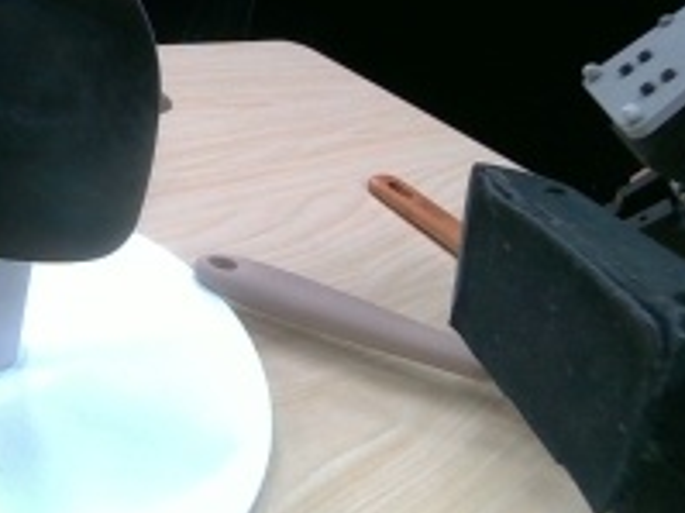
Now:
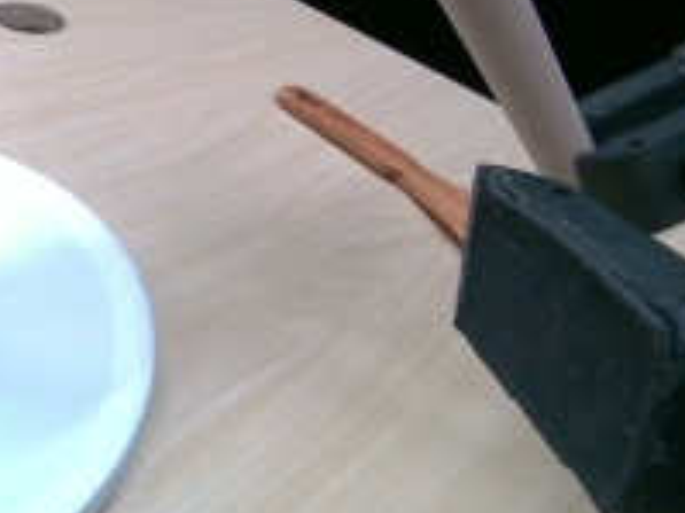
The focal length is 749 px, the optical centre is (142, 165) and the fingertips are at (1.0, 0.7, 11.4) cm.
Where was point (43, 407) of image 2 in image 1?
[177, 461]
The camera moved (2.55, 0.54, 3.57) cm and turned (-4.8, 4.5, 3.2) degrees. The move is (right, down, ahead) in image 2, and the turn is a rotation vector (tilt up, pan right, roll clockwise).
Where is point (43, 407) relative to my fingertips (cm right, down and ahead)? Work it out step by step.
Same point in image 1: (177, 461)
Lens distortion: small
Corrected for the turn = (177, 461) rotated by (4.8, -4.5, -3.2) degrees = (132, 390)
Parallax in x = 132 - 43 = 89 px
Pixels from centre = 132 - 142 = -10 px
Depth = (focal length × move right - pixels from centre × move ahead) / parallax = (749 × 2.55 - (-10) × 3.57) / 89 = (1909.95 - (-35.7)) / 89 = 1945.65 / 89 = 21.9 cm
Right of the camera = (x - centre x) × depth / focal length = (43 - 142) × 21.9 / 749 = -2.9 cm
Down from the camera = (y - centre y) × depth / focal length = (407 - 165) × 21.9 / 749 = 7.1 cm
Offset = (right, down, depth) - fingertips = (-2.9, 7.1, 21.9) - (1.0, 0.7, 11.4) = (-3.9, 6.4, 10.5) cm
Would the fingertips close on that exact spot? no
